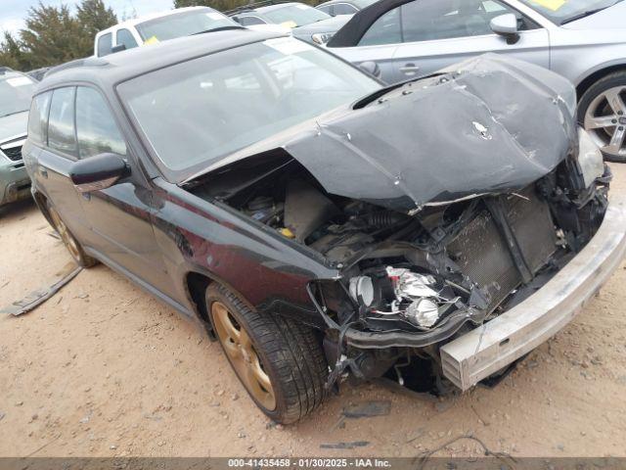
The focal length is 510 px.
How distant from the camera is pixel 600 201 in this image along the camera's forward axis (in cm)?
263

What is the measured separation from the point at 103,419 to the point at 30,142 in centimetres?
272

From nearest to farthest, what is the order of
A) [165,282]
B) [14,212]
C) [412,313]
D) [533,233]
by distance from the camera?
[412,313], [533,233], [165,282], [14,212]

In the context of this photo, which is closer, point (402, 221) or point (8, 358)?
point (402, 221)

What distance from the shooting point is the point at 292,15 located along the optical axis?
35.3ft

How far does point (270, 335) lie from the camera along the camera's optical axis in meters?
2.25

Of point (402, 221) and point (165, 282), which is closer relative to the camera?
point (402, 221)

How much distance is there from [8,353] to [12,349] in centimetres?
5

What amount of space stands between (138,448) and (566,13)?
15.5 ft

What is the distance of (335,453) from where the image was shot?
2.35 meters

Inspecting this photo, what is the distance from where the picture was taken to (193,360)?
324 cm

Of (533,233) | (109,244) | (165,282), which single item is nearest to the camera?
(533,233)

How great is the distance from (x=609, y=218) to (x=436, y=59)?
2.87m

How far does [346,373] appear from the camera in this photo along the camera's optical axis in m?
2.07

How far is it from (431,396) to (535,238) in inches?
37.3

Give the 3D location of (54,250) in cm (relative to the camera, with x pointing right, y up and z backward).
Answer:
(-289, -17, -569)

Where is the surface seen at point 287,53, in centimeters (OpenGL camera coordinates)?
(-18, 127, -355)

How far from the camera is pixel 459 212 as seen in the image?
7.69ft

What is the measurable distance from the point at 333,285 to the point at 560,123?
1.37m

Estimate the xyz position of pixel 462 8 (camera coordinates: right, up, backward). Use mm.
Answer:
(1415, 2148, -4828)

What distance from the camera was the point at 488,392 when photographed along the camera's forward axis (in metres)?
2.47

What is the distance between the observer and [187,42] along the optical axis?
3492 mm

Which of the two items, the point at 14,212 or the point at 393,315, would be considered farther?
the point at 14,212
